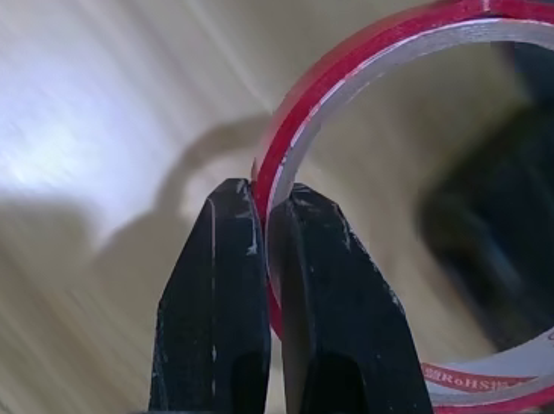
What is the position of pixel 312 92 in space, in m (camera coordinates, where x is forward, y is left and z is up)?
(0.113, -0.007, 0.022)

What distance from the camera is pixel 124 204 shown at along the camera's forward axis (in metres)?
0.183

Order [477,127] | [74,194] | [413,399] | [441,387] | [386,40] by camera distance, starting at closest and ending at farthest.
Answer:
1. [413,399]
2. [386,40]
3. [441,387]
4. [74,194]
5. [477,127]

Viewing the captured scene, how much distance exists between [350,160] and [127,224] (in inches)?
3.22

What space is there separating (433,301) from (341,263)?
0.457 ft

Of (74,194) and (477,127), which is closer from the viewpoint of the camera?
(74,194)

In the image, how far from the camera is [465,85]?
236 millimetres

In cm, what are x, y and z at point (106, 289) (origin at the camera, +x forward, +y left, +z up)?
(18.0, 5.2, -2.5)

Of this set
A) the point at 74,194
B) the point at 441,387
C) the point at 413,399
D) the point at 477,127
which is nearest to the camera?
the point at 413,399

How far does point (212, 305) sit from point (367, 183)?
139mm

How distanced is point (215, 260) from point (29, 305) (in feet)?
0.326

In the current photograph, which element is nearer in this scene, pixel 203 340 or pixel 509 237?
pixel 203 340

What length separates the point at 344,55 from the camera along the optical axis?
0.113m

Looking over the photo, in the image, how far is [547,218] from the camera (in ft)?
0.668

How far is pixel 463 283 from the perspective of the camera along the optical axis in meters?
0.226

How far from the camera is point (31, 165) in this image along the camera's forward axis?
0.564ft

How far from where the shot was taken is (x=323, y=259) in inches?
3.87

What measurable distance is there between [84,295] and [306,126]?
99mm

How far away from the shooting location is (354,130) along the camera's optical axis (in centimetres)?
21.7

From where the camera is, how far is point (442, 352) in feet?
0.748

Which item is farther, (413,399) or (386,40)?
(386,40)

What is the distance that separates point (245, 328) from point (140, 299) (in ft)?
0.354

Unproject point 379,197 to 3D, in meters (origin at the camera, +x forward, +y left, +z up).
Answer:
(0.220, -0.036, 0.004)
